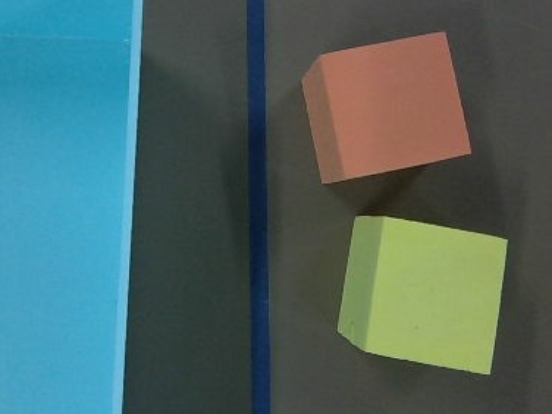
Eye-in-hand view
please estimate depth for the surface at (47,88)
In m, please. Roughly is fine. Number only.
0.36
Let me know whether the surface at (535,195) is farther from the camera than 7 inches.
yes
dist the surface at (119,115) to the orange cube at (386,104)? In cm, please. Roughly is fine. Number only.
14
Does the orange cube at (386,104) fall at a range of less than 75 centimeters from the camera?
yes
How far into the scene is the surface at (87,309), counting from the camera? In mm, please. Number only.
363
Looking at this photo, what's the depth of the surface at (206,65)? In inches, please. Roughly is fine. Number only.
15
